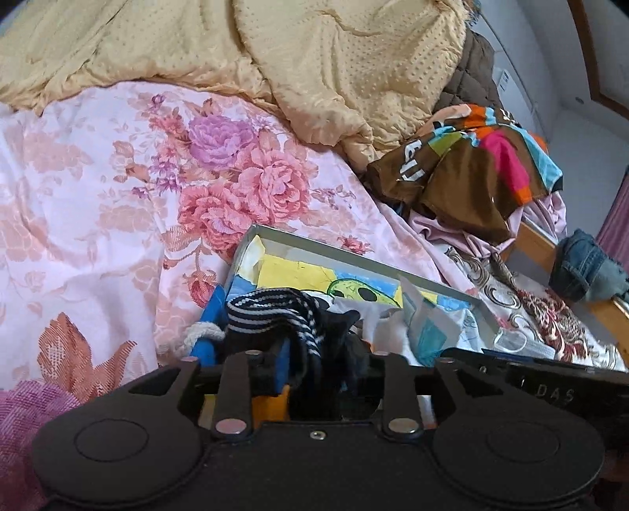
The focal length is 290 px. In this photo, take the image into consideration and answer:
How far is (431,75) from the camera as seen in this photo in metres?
0.581

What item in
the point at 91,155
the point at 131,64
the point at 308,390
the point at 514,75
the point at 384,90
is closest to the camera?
the point at 308,390

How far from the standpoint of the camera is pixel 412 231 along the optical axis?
0.533 m

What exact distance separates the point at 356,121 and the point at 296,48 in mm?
318

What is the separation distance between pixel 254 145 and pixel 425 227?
35.1 cm

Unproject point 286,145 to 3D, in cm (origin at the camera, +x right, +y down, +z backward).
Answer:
(-5.8, -23.4, -50.8)

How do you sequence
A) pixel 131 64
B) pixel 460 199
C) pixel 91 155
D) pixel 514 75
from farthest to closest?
pixel 514 75 > pixel 460 199 > pixel 131 64 > pixel 91 155

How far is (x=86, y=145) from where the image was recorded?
0.252 metres

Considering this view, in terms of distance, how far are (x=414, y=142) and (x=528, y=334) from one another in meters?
0.442

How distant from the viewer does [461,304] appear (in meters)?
0.407

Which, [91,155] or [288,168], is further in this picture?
[288,168]

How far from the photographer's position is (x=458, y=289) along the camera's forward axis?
0.443m

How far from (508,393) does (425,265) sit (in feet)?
1.385

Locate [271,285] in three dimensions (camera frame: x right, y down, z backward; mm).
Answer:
(-48, 15, -298)

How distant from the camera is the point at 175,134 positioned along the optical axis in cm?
36.2

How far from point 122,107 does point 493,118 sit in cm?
81.9

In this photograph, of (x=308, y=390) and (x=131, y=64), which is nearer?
(x=308, y=390)

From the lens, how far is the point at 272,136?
0.494 metres

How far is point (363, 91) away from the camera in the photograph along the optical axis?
66.3cm

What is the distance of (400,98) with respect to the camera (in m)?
0.624

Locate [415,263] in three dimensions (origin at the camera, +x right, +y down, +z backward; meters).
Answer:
(0.160, -0.013, -0.468)

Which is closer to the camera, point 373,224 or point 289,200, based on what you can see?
point 289,200

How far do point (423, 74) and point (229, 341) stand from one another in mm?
749
